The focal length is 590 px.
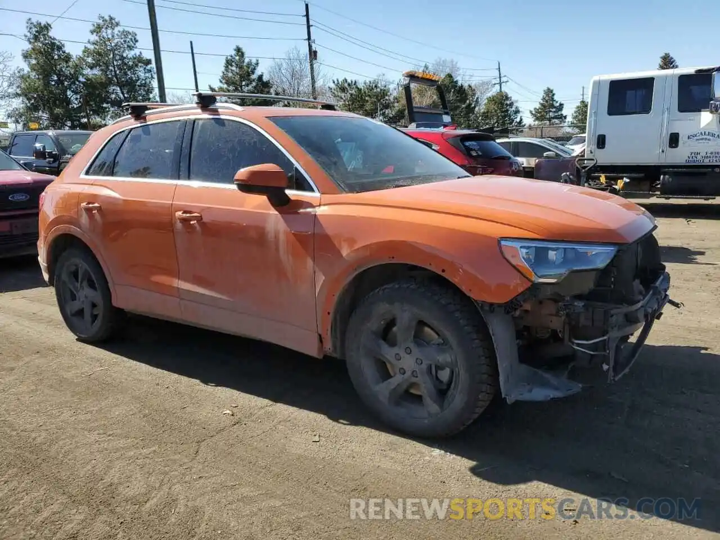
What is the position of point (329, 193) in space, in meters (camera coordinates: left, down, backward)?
(0.18, -0.45, -3.45)

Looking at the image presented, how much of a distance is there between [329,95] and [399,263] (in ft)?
147

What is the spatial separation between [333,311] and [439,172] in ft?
4.44

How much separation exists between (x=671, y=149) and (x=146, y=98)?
4181 centimetres

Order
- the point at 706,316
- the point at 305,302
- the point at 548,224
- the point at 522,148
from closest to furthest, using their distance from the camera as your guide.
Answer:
the point at 548,224 < the point at 305,302 < the point at 706,316 < the point at 522,148

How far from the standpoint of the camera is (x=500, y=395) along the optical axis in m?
3.72

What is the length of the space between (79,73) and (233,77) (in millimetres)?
10988

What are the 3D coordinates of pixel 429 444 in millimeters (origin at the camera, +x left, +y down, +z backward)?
(-378, 948, -3229)

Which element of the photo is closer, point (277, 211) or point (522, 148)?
point (277, 211)

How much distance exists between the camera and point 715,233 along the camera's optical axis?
9742 mm

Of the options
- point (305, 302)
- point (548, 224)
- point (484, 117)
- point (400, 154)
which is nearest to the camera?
point (548, 224)

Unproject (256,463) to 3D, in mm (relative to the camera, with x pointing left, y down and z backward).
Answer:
(539, 1009, -3094)

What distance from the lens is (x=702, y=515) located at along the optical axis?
8.36 ft

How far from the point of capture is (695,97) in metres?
11.3

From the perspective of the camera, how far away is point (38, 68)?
1651 inches

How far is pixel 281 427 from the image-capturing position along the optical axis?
3.48m

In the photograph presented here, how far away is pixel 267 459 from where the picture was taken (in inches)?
123

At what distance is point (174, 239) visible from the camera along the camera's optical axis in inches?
162

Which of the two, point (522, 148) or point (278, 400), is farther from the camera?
point (522, 148)

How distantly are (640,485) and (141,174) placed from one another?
385 cm

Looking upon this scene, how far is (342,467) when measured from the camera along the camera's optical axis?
9.98 ft

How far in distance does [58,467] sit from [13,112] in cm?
4878

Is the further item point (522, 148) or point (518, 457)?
point (522, 148)
